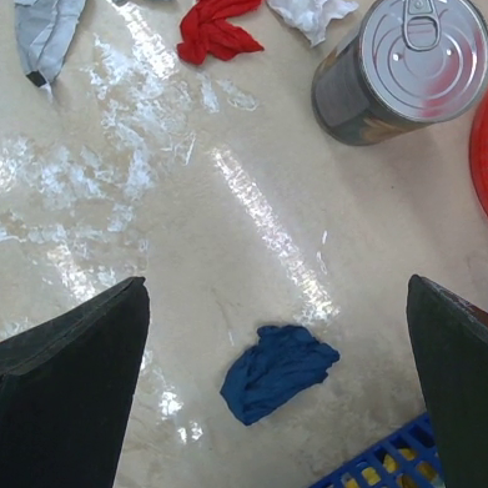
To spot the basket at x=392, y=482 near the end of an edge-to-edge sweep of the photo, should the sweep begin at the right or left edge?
left
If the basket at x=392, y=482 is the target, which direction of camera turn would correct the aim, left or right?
right
